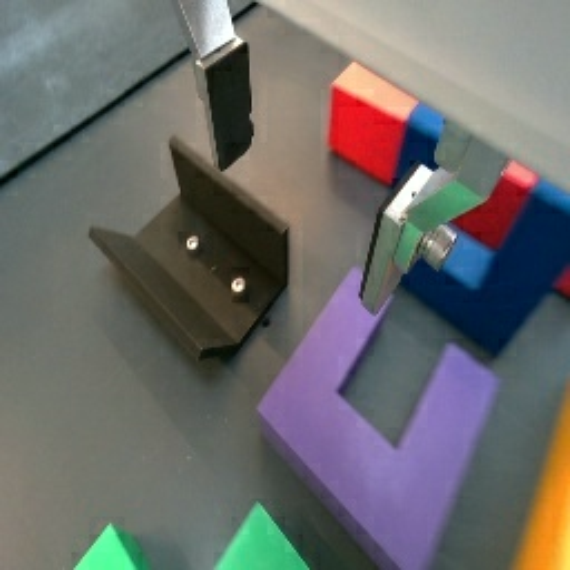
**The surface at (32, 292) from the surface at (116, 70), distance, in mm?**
214

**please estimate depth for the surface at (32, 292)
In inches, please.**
10.8

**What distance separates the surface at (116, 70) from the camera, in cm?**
38.2

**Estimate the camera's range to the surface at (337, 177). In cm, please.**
32.5

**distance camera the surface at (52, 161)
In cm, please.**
34.6

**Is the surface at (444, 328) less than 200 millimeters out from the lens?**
nope

